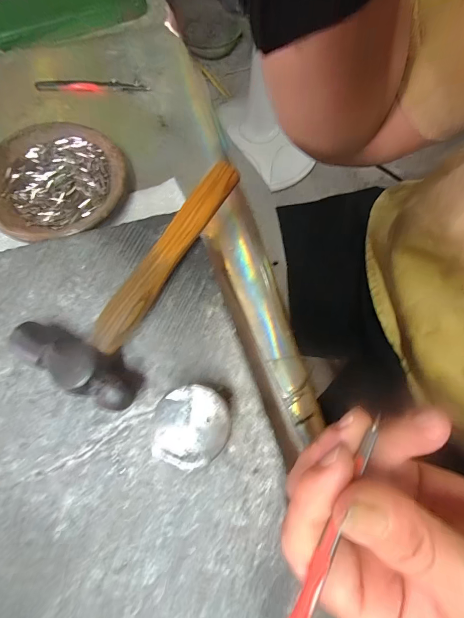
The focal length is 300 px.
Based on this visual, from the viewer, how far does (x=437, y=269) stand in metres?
0.248

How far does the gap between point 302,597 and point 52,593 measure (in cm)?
10.6

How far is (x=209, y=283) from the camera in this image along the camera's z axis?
0.176m

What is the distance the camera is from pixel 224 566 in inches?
5.31

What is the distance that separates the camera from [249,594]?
0.433ft

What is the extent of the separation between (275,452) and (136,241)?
5.56 inches

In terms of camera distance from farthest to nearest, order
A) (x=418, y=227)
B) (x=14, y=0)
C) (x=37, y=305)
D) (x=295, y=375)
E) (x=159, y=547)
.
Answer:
1. (x=14, y=0)
2. (x=418, y=227)
3. (x=295, y=375)
4. (x=37, y=305)
5. (x=159, y=547)

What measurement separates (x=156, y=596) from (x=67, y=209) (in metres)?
0.252

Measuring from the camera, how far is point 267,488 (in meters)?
0.145

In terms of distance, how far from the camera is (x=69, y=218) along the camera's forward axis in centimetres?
23.7

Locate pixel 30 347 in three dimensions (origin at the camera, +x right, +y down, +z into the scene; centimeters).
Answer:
(-9.6, 1.9, 14.3)

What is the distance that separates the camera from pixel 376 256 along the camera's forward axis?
12.87 inches

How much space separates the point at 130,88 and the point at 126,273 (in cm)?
22.7

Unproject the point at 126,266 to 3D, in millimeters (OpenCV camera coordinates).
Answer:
(-62, -25, 176)

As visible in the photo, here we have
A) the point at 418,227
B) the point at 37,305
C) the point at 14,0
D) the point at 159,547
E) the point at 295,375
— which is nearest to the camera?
the point at 159,547

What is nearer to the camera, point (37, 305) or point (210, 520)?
point (210, 520)

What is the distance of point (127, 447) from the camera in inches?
5.79

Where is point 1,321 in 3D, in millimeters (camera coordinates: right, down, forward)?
(-124, 7, 162)

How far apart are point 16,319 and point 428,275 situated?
29.8cm

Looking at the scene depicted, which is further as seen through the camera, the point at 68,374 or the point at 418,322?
the point at 418,322

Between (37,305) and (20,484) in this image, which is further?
(37,305)

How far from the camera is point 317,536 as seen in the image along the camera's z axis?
0.105 m
